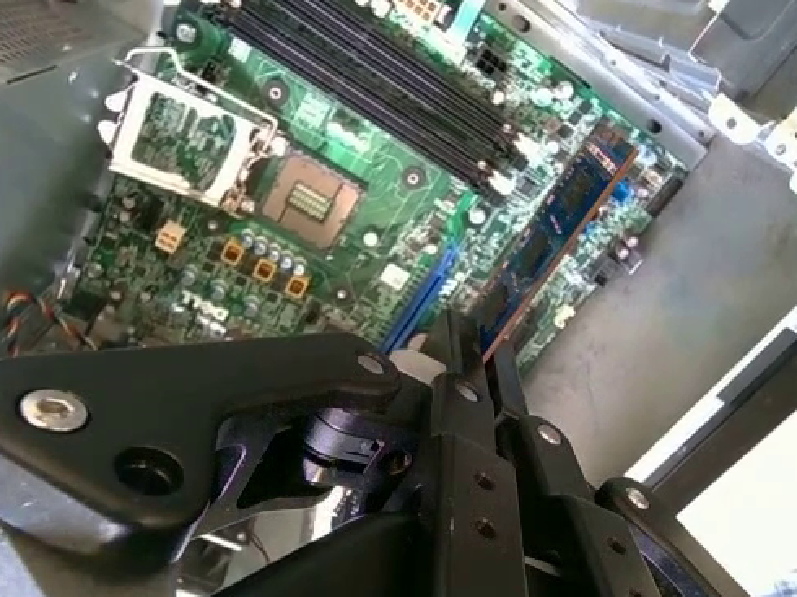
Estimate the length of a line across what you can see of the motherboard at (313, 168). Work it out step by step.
Real size ~ 27.1 cm
Endpoints: (111, 159), (676, 185)
Apparent size = sqrt((676 - 111)**2 + (185 - 159)**2) = 566 px
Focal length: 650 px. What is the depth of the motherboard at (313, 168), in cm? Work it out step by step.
Distance from the camera = focal length * real size / apparent size = 650 * 27.1 / 566 = 31.1 cm
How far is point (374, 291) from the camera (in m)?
0.36
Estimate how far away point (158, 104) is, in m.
0.30
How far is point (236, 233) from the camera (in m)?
0.33
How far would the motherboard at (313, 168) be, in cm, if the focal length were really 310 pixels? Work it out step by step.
Distance from the camera = focal length * real size / apparent size = 310 * 27.1 / 566 = 14.8 cm
